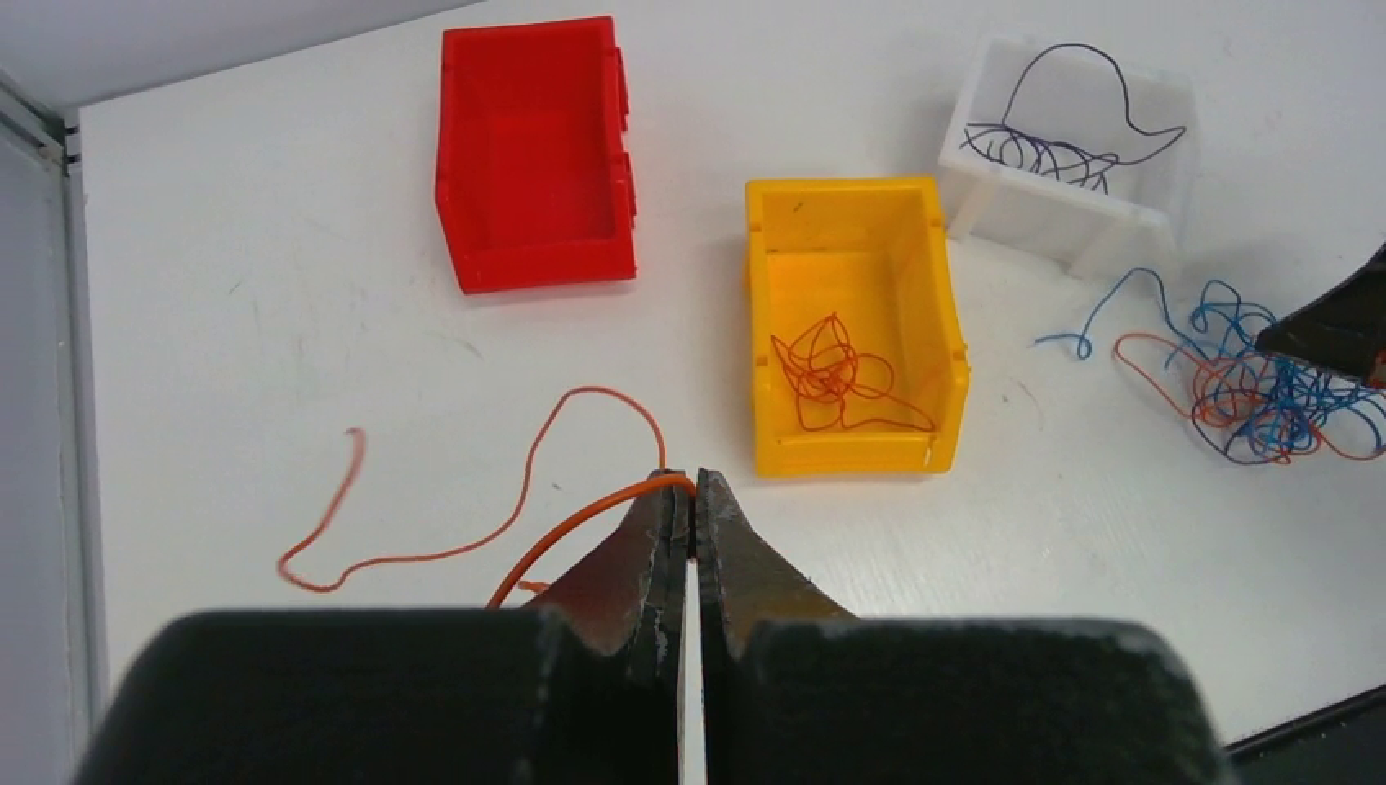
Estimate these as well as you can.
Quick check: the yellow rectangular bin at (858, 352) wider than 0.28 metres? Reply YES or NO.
NO

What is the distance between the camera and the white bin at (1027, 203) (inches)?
Roughly 18.1 inches.

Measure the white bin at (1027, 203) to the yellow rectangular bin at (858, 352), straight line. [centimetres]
approx 14.4 centimetres

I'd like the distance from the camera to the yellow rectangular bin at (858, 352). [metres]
0.486 metres or so.

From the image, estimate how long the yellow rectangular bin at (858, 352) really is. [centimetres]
Somewhere around 18.1 centimetres.

